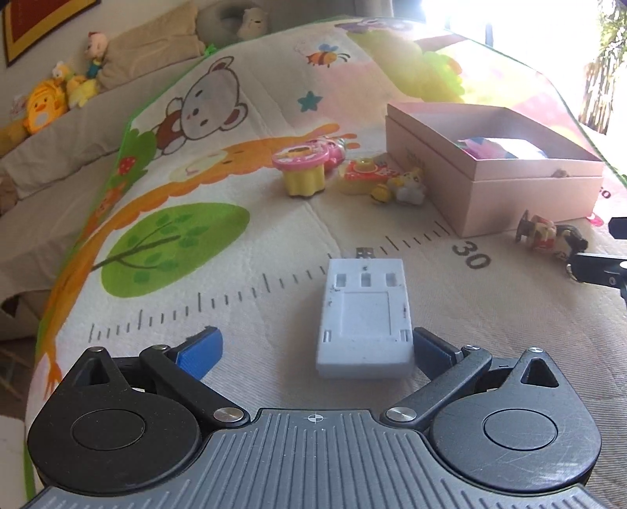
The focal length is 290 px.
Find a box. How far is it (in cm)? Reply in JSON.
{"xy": [482, 197], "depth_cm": 19.4}
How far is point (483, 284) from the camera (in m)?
0.182
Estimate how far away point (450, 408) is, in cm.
6.0
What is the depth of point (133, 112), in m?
0.916
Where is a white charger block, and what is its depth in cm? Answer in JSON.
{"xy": [364, 338], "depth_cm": 13.4}
